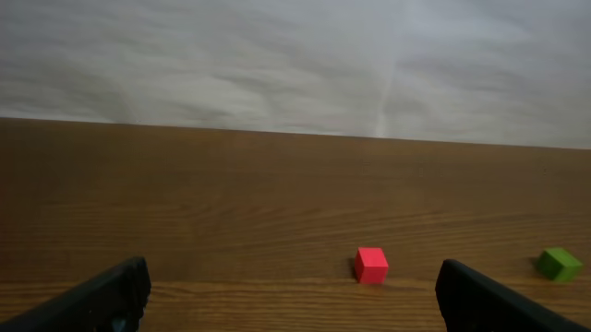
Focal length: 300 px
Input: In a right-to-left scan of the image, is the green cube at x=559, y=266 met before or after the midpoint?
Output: before
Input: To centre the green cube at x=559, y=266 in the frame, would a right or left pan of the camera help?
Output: right
